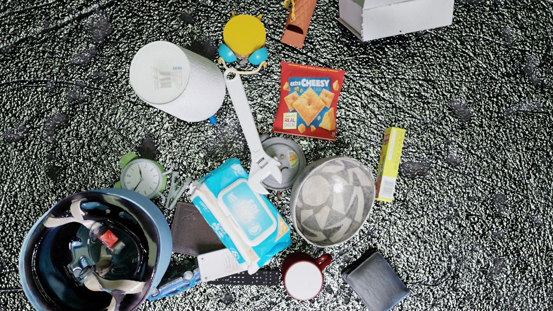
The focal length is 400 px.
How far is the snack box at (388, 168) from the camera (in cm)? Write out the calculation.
Opposite edges: (395, 127), (382, 201)
Real span parallel to the image plane ≈ 15.0 cm
Span in the image = √((395 − 382)² + (201 − 127)²) = 75 px
Distance = focal length × real span / span in the image = 400 × 15.0 / 75 = 80.0 cm
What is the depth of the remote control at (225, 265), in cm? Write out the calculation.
Opposite edges: (200, 274), (246, 263)
Real span parallel to the image plane ≈ 9.1 cm
Span in the image = √((246 − 200)² + (274 − 263)²) = 47 px
Distance = focal length × real span / span in the image = 400 × 9.1 / 47 = 77.4 cm
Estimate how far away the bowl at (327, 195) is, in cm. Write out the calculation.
Opposite edges: (332, 156), (332, 246)
Real span parallel to the image plane ≈ 17.1 cm
Span in the image = 246 − 156 = 90 px
Distance = focal length × real span / span in the image = 400 × 17.1 / 90 = 76.0 cm
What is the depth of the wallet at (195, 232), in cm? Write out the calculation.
Opposite edges: (172, 247), (225, 247)
Real span parallel to the image plane ≈ 10.4 cm
Span in the image = 225 − 172 = 53 px
Distance = focal length × real span / span in the image = 400 × 10.4 / 53 = 78.5 cm
